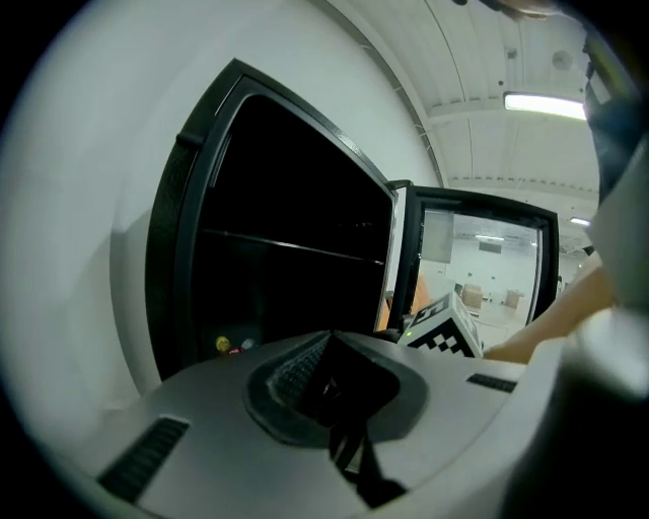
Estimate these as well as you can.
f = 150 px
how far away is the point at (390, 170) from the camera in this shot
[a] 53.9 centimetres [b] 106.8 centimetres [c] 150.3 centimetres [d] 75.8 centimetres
b
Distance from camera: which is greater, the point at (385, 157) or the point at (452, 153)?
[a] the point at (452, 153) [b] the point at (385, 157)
a
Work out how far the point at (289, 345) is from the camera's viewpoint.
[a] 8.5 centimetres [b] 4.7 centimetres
a
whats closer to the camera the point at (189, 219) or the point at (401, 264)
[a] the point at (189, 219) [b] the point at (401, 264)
a
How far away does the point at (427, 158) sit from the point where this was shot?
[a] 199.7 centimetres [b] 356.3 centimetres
a
